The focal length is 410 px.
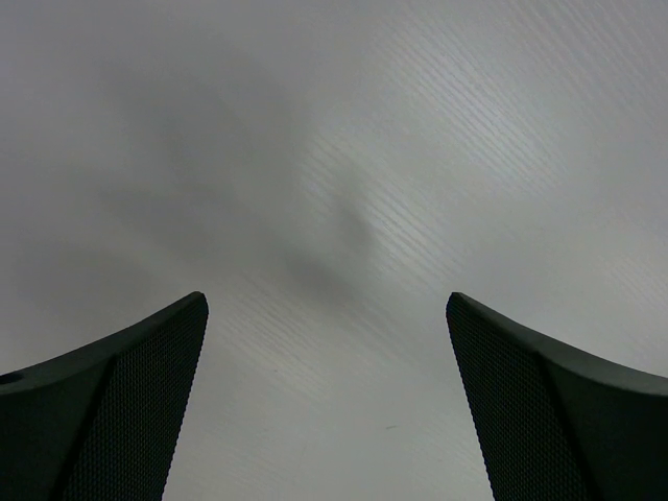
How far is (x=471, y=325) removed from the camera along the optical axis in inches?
4.97

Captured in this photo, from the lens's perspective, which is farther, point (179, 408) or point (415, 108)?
point (415, 108)

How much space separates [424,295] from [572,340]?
97mm

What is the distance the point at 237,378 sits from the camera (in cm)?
21.7

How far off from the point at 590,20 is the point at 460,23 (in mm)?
65

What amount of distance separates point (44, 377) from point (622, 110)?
0.26 m

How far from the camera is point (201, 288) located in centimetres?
20.3

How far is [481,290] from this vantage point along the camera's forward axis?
0.730 ft

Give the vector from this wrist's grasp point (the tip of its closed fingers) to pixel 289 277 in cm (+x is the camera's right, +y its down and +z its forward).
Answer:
(-2.0, -0.6, 5.8)

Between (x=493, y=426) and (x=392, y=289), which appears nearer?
(x=493, y=426)

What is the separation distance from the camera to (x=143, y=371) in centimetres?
9.9

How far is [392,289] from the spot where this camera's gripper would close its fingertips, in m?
0.07

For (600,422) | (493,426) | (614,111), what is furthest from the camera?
(614,111)

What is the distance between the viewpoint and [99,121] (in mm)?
179

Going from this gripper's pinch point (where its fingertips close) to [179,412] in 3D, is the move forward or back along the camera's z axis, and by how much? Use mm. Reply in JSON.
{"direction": "back", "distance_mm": 27}

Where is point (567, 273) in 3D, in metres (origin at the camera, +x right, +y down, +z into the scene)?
(0.129, 0.012, 0.227)

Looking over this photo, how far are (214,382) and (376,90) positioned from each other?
16.8 cm

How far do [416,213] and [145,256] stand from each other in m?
0.14

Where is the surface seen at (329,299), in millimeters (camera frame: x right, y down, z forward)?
(-3, 24, 213)

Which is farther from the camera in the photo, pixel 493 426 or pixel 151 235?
pixel 151 235

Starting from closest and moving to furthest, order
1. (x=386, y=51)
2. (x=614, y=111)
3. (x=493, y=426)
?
(x=493, y=426)
(x=386, y=51)
(x=614, y=111)

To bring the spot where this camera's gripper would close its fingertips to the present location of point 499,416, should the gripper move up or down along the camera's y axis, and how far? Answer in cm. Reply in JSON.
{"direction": "down", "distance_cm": 2.4}

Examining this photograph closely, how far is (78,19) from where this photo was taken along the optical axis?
0.17 metres

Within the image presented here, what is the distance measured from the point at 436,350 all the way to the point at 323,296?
0.07 m

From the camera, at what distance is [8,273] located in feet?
0.62

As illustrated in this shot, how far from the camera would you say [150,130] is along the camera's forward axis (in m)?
0.18

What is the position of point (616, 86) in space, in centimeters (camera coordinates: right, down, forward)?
(14.2, -8.4, 20.5)
